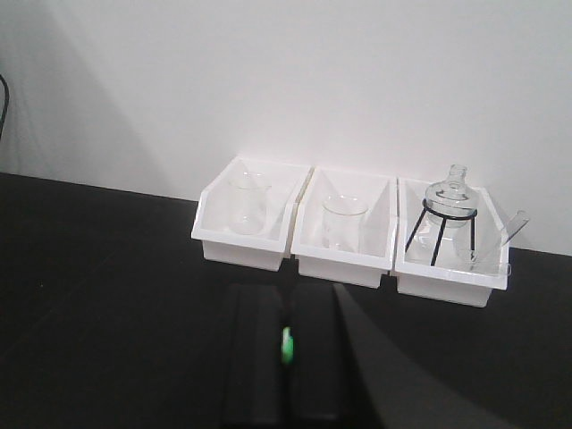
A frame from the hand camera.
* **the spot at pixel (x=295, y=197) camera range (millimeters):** 720
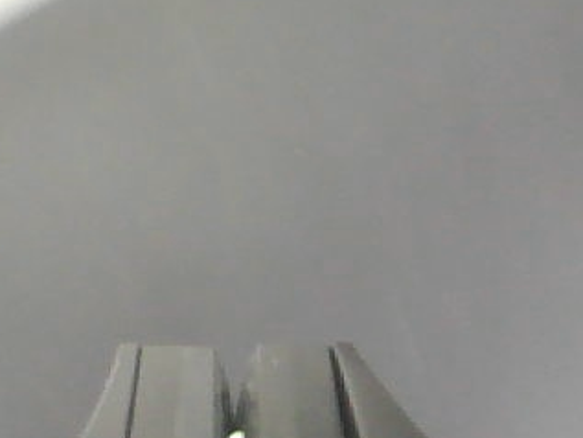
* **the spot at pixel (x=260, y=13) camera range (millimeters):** 355
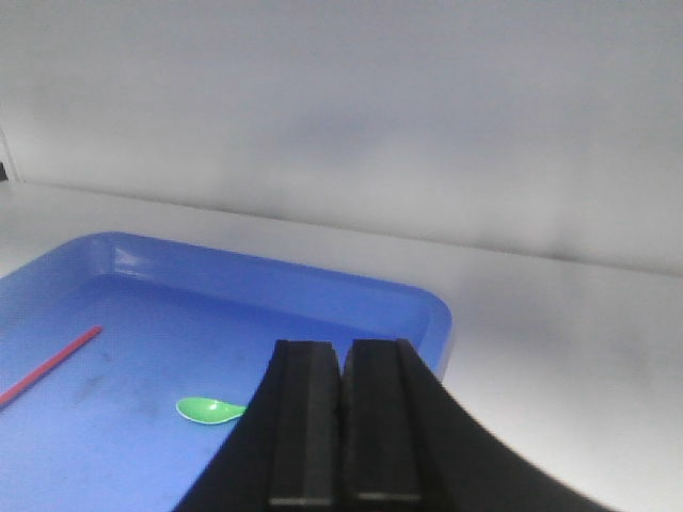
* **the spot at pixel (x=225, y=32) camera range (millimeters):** 493
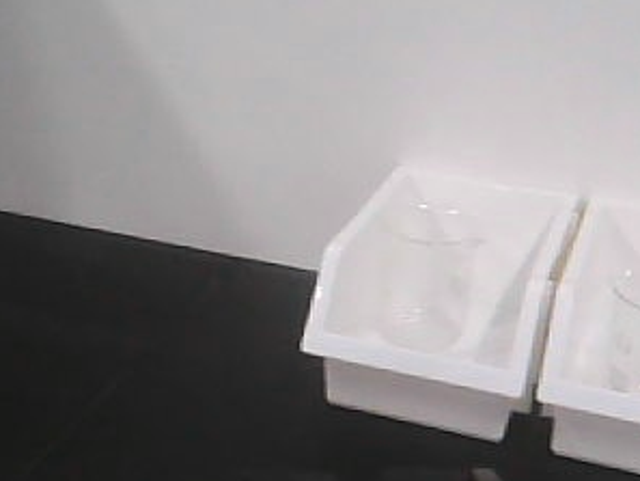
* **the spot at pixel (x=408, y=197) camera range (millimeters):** 871
